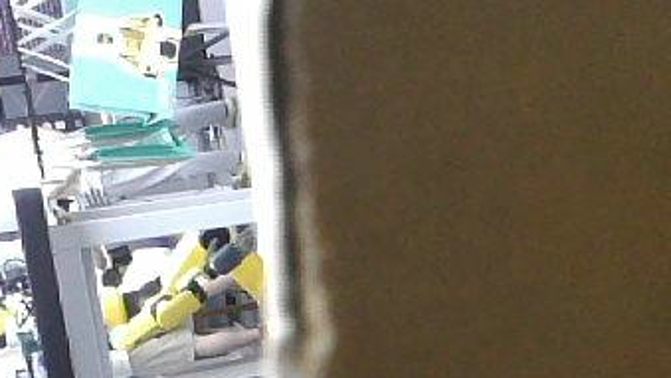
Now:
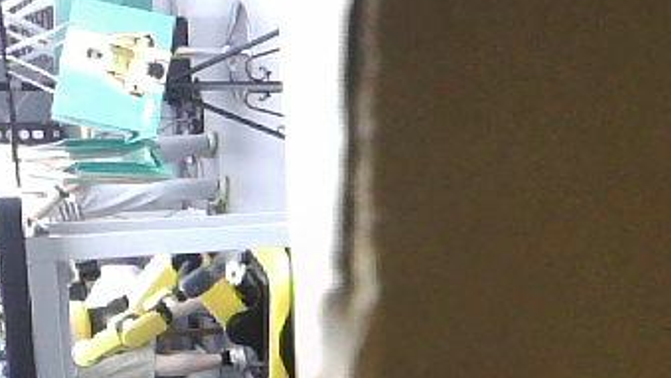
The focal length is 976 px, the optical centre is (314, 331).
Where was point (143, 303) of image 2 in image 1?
[175, 284]
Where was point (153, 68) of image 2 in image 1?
[164, 47]
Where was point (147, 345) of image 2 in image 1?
[183, 325]
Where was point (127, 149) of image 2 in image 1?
[146, 131]
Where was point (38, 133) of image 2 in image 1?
[60, 124]
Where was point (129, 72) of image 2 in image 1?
[142, 54]
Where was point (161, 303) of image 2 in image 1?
[193, 282]
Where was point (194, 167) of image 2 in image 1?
[216, 138]
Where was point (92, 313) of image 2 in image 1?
[126, 298]
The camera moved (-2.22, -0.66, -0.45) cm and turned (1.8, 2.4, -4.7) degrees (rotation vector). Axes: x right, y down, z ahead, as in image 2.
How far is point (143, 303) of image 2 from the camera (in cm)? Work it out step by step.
Same point in image 1: (175, 284)
Lens distortion: small
Corrected for the turn = (175, 284) rotated by (-1.8, -2.4, 4.7) degrees = (136, 301)
Shift in x = 136 - 143 = -7 px, too small to triangulate
Depth by eye ≈ 341.5 cm
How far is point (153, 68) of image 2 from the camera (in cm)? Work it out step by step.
Same point in image 1: (164, 47)
Lens distortion: small
Corrected for the turn = (164, 47) rotated by (-1.8, -2.4, 4.7) degrees = (146, 65)
Shift in x = 146 - 153 = -7 px, too small to triangulate
Depth by eye ≈ 316.1 cm
